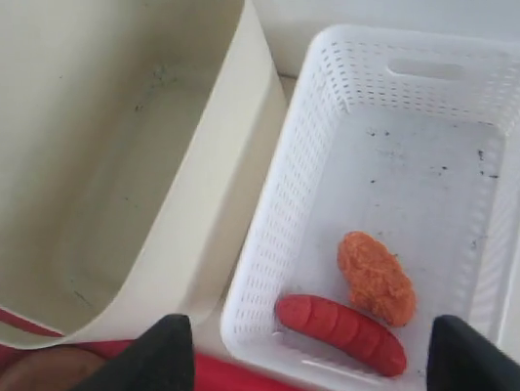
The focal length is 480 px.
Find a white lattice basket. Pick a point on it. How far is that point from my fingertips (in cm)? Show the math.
Where the fingertips would meet: pixel (315, 351), depth ≈ 12.0 cm
White lattice basket: pixel (412, 134), depth ≈ 36.3 cm
Forward = object depth − fingertip depth = 36.3 − 12.0 = 24.3 cm
Right of the fingertips ≈ 7.6 cm
Down from the fingertips ≈ -9.5 cm
Distance = √(forward² + right² + down²) = √(24.3² + 7.6² + (-9.5)²) = 27.2 cm
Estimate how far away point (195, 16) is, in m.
0.356
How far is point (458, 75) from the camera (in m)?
0.310
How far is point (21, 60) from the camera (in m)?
0.331
